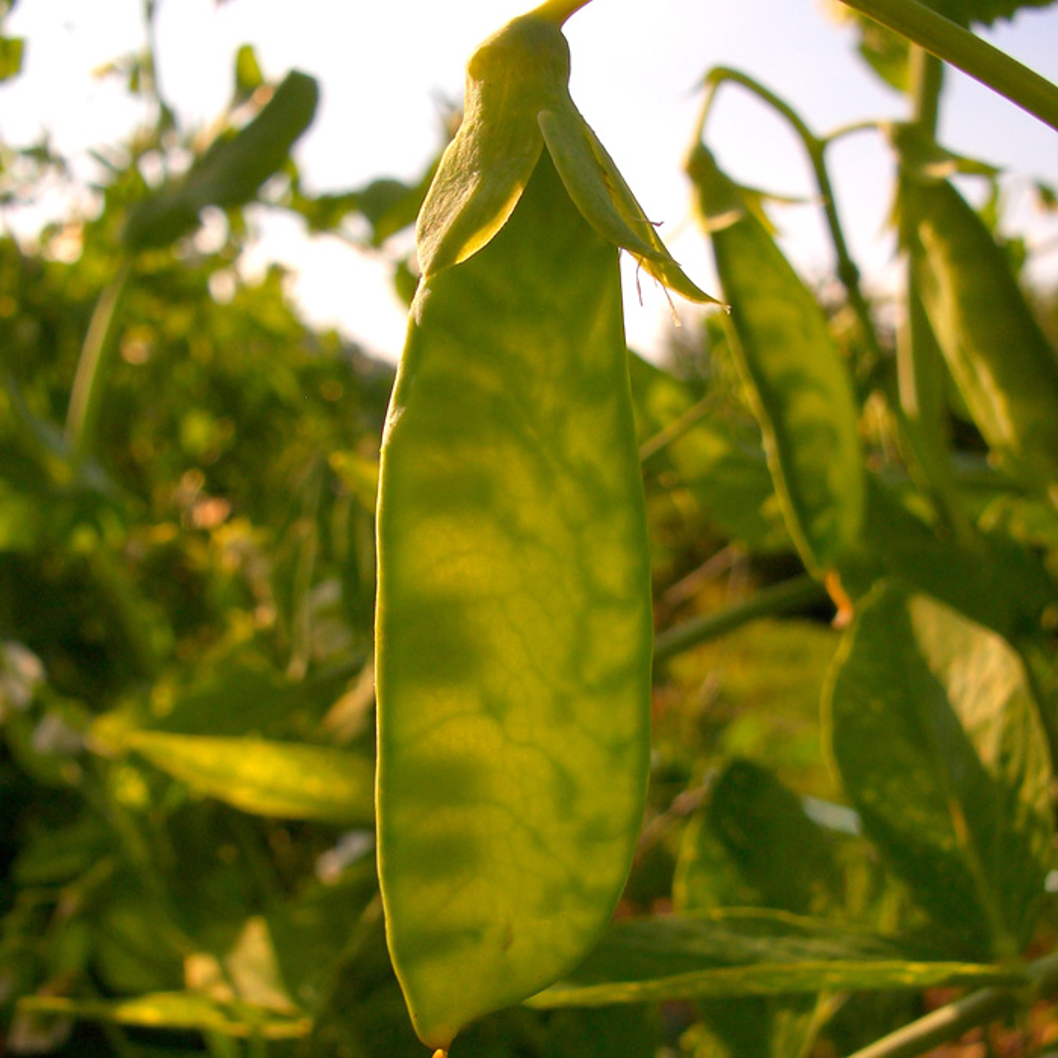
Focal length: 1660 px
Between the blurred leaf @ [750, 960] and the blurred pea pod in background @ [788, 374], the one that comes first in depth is the blurred leaf.
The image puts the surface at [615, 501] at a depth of 15.2cm.
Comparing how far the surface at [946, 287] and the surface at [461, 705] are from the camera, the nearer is the surface at [461, 705].
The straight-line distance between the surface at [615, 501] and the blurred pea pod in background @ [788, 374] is 6.3cm.
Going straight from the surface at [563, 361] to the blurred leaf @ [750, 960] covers 7.1cm.
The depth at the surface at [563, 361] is 15.4cm.
